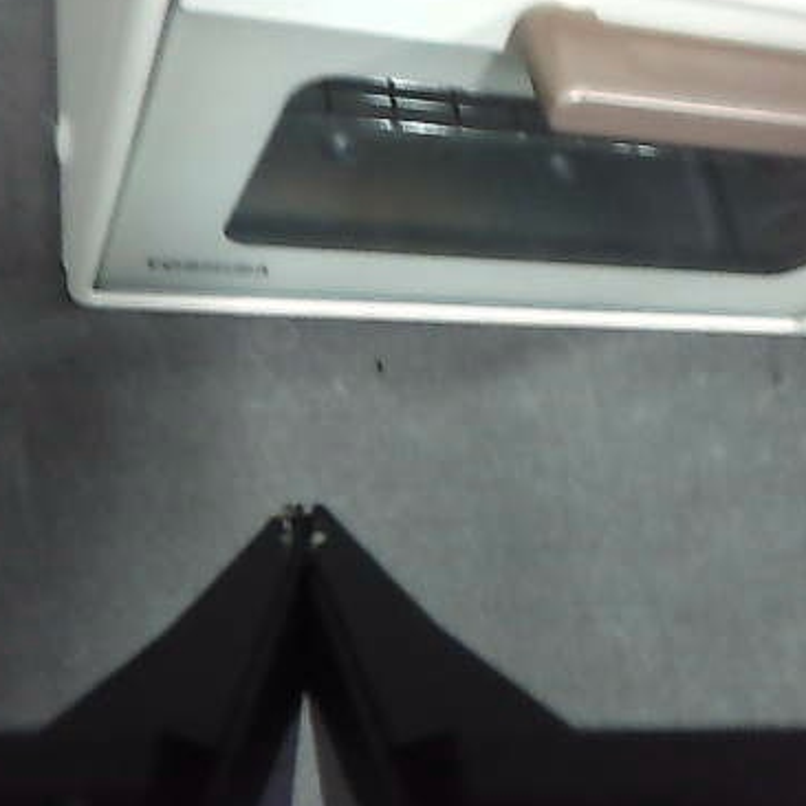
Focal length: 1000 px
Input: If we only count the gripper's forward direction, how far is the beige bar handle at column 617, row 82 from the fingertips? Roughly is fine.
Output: About 11 cm
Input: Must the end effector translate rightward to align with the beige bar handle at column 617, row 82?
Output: Yes
